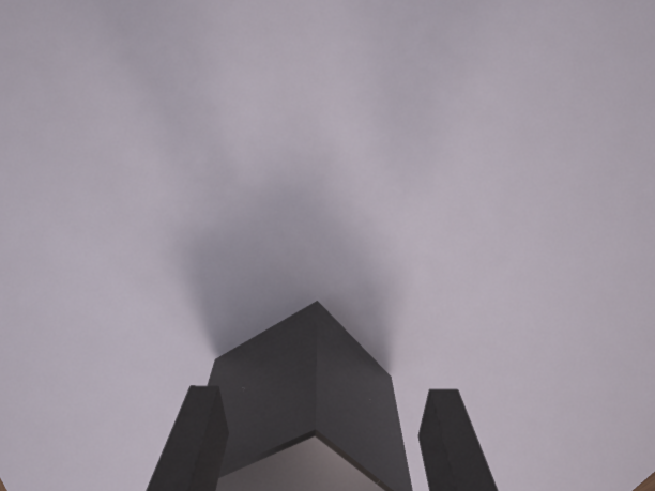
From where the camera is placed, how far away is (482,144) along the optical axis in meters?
0.11

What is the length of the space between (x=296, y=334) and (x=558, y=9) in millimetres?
118

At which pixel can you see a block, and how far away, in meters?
[309, 417], 0.102 meters

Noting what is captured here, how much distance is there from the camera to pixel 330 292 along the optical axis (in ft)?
0.46

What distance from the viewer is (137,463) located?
7.85 inches

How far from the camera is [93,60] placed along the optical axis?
0.10 metres

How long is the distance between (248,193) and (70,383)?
0.12m

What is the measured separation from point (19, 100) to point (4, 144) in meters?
0.02

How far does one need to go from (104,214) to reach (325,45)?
0.09 meters

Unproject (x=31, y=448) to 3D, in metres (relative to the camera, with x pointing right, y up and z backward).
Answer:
(-0.149, -0.102, -0.191)

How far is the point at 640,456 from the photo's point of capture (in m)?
0.20

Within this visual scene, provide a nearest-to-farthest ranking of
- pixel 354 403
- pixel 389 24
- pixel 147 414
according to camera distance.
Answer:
1. pixel 389 24
2. pixel 354 403
3. pixel 147 414

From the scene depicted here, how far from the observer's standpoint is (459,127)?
0.11 meters

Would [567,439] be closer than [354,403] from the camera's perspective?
No

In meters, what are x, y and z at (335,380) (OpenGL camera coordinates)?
(0.003, -0.042, -0.120)

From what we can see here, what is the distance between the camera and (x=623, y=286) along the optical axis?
0.14 meters

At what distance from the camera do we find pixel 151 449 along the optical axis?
0.632 feet

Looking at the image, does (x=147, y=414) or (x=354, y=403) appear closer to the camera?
(x=354, y=403)
